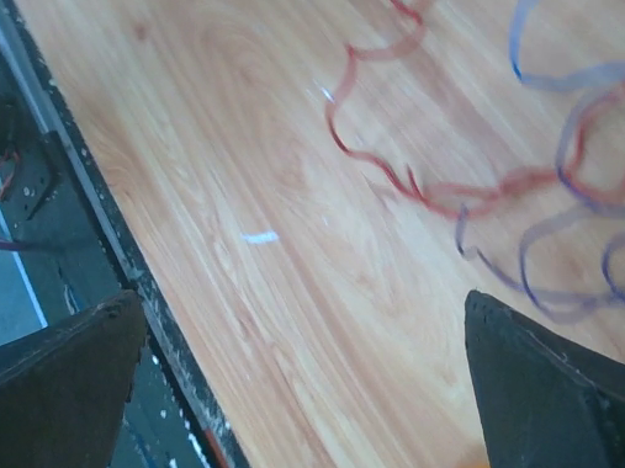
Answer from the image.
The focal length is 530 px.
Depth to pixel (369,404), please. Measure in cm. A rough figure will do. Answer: 32 cm
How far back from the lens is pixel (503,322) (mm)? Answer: 115 mm
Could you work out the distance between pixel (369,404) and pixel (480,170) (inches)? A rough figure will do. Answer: 6 in
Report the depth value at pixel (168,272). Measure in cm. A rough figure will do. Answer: 43 cm
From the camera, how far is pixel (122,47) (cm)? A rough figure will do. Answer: 45 cm
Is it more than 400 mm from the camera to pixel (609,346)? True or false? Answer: False
